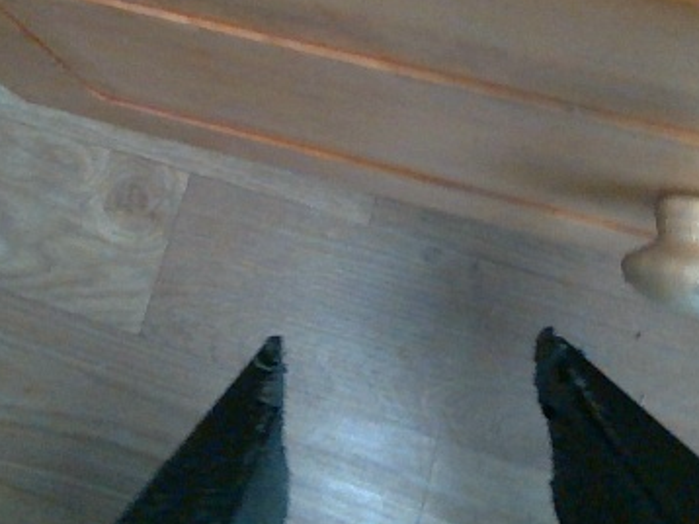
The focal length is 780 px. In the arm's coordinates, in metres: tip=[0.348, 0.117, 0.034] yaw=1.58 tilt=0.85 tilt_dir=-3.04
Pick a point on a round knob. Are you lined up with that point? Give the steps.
Round knob: at (698, 257)
Where the gripper would land, going straight down: (413, 420)
Gap right in the image ≈ 0.054 m
Gap up in the image ≈ 0.022 m
Image right, in the arm's axes = (cos(yaw), sin(yaw)) = (cos(1.58), sin(1.58)) = (-0.009, 1.000)
Image up, in the arm's axes = (-sin(yaw), cos(yaw)) = (-1.000, -0.009)
Move = gap right × image right + gap up × image up = 0.054 × (-0.009, 1.000) + 0.022 × (-1.000, -0.009) = (-0.022, 0.054) m
New position = tip + move = (0.348, 0.117) + (-0.022, 0.054) = (0.326, 0.171) m
Distance to move = √((-0.022)² + 0.054²) = 0.058 m
Lined up (within 0.02 m)? 0.058 ≥ 0.02, so no
